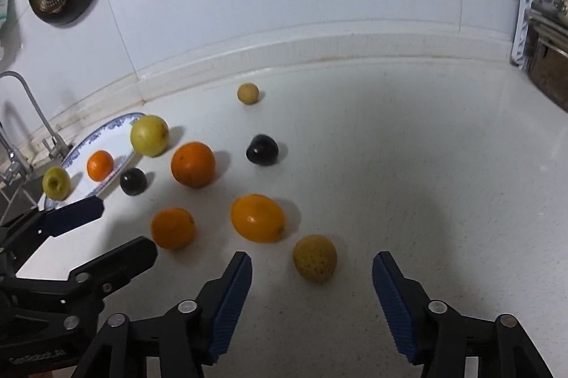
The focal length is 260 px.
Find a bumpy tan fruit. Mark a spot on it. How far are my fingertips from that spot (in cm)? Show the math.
Where the fingertips would meet: at (314, 258), depth: about 12.9 cm
Bumpy tan fruit: at (315, 257), depth: about 13.9 cm
Forward = object depth - fingertip depth = 13.9 - 12.9 = 1.0 cm
Right of the fingertips: about 0.1 cm
Down from the fingertips: about 0.2 cm
Total distance = sqrt(forward^2 + right^2 + down^2) = sqrt(1.0^2 + 0.1^2 + 0.2^2) = 1.0 cm
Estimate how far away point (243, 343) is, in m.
0.127
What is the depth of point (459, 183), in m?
0.186
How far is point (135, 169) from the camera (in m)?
0.218
